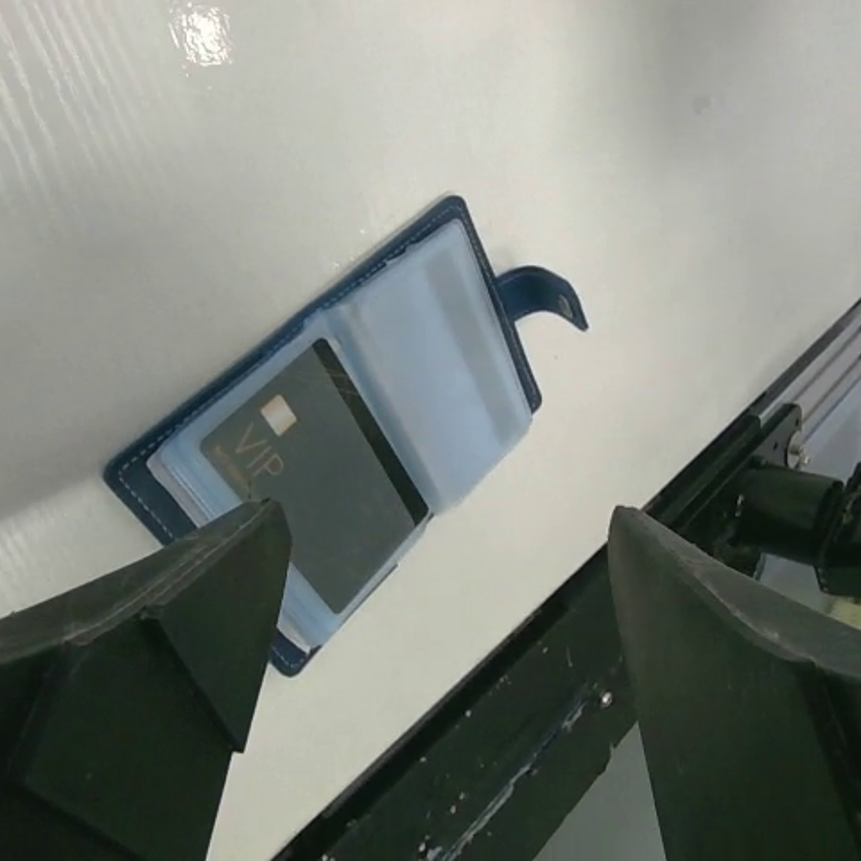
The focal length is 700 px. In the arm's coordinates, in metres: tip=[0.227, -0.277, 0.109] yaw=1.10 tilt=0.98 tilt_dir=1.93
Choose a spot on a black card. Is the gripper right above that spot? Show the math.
Black card: pixel (305, 447)
Where the gripper would land: (238, 439)
Error right in the picture ~ 0.023 m
Error up in the picture ~ -0.006 m
Picture right, in the arm's axes = (cos(yaw), sin(yaw)) = (cos(1.10), sin(1.10)) = (0.454, 0.891)
Picture up, in the arm's axes = (-sin(yaw), cos(yaw)) = (-0.891, 0.454)
Move = error right * picture right + error up * picture up = 0.023 * (0.454, 0.891) + (-0.006) * (-0.891, 0.454) = (0.016, 0.018) m
Goal = tip + move = (0.227, -0.277) + (0.016, 0.018) = (0.243, -0.259) m
Distance to move = sqrt(0.016**2 + 0.018**2) = 0.024 m
Lined up (within 0.02 m)? 0.024 >= 0.02, so no
